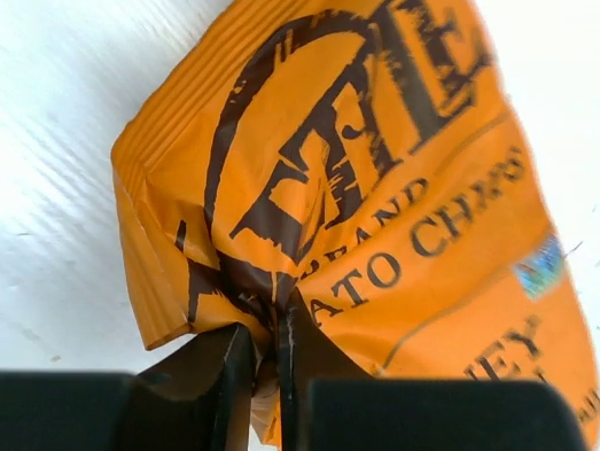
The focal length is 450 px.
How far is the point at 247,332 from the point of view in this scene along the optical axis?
0.11 meters

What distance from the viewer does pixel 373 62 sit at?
13.5cm

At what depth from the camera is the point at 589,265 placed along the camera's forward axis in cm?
25.0

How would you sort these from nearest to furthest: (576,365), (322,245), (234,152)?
1. (234,152)
2. (322,245)
3. (576,365)

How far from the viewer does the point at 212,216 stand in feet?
0.36

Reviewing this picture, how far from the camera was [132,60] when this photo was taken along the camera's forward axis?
0.15 metres

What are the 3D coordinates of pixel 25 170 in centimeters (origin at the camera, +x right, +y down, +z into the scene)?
(-9.5, -1.9, 15.3)

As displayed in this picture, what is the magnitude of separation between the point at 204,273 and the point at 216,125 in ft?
0.12

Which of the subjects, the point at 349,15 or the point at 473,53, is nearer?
the point at 349,15

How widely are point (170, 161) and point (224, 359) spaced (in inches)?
2.15

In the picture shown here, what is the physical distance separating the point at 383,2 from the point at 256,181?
2.66 inches

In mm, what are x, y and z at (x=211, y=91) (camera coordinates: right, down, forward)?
(-23, -35, 118)

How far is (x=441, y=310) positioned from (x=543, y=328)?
0.171ft

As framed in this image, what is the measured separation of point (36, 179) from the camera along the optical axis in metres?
0.15

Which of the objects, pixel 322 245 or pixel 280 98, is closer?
pixel 280 98

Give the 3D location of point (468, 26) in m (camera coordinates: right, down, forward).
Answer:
(0.056, -0.066, 0.154)

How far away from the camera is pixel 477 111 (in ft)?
0.53

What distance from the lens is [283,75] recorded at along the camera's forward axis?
121 mm

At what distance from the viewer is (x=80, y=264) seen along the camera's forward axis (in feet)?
0.55

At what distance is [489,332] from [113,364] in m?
0.15

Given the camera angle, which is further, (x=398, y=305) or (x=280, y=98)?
(x=398, y=305)

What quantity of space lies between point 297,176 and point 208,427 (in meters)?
0.07

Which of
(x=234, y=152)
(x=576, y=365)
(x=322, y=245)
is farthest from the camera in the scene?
(x=576, y=365)
